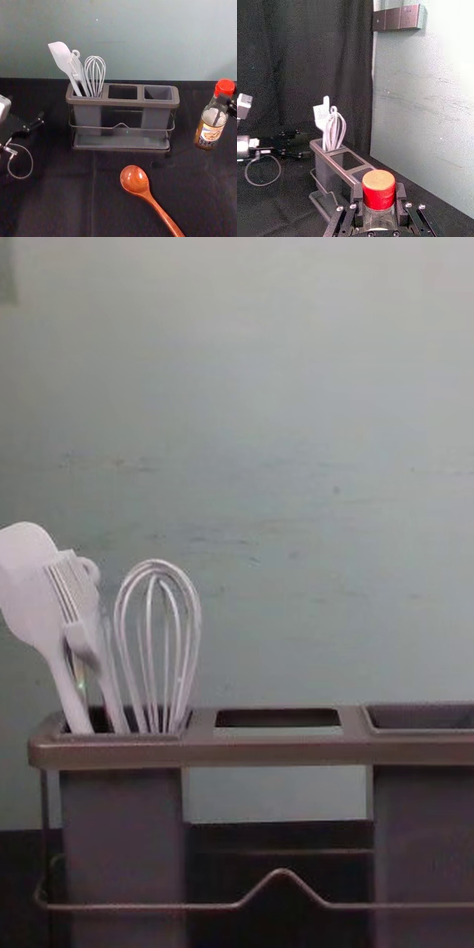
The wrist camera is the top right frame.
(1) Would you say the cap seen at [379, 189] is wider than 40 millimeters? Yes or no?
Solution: No
